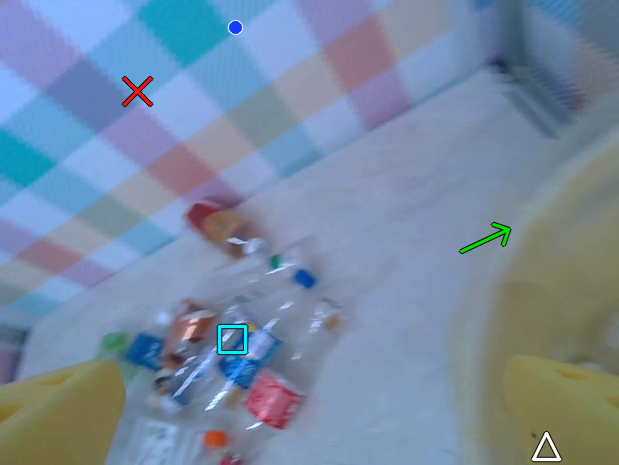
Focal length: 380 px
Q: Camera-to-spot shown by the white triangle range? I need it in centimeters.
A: 7.7 cm
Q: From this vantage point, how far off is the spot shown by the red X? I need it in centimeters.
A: 53.7 cm
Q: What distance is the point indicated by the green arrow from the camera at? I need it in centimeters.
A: 45.6 cm
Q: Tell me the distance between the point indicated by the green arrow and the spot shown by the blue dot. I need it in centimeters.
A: 43.1 cm
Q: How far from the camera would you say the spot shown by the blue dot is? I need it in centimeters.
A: 49.8 cm
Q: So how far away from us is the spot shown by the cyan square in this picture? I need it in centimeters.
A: 52.1 cm
